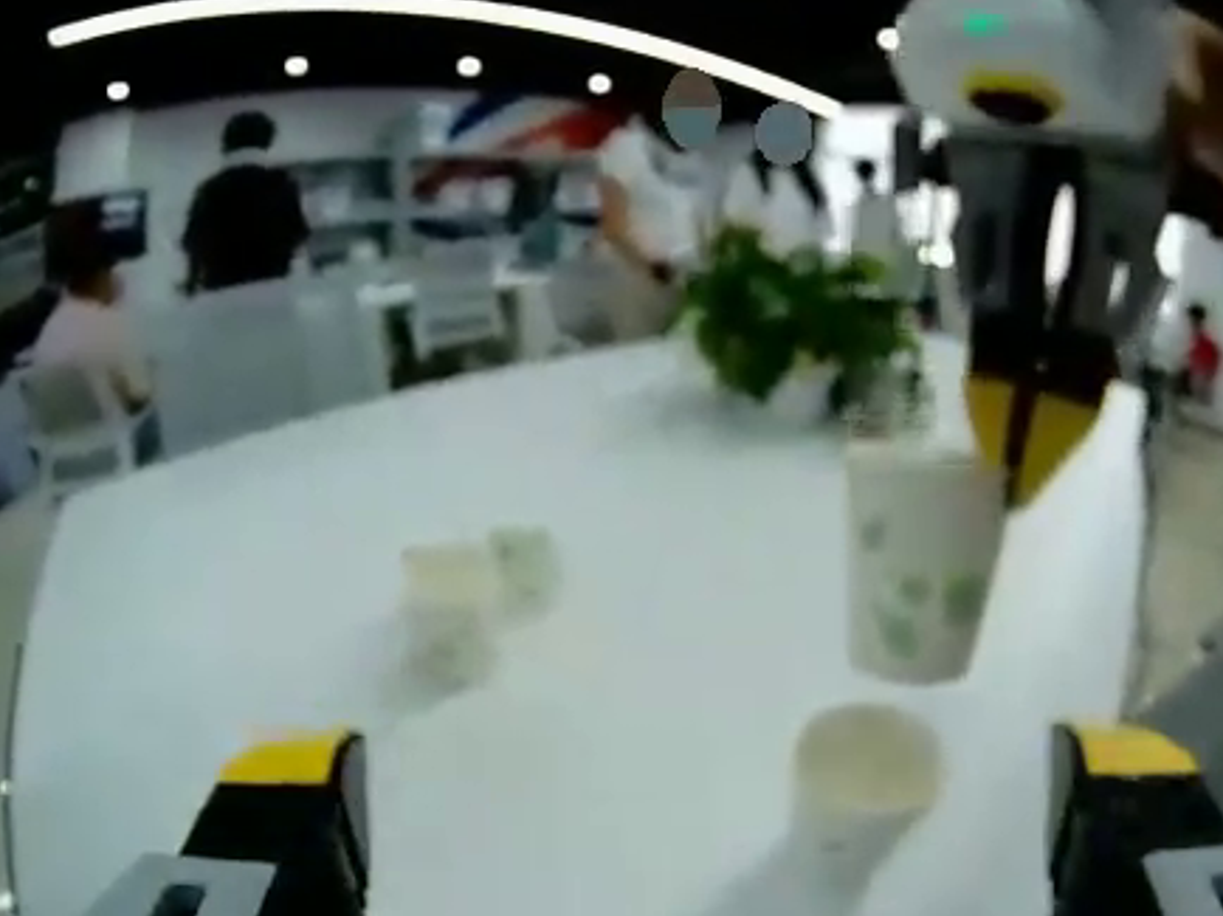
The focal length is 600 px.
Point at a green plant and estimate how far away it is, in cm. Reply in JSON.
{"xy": [767, 311], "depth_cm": 76.4}
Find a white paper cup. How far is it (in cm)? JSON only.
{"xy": [866, 759], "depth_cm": 25.0}
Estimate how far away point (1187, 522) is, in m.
2.568
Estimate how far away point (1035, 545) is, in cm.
61.7
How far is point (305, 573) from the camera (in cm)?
50.5
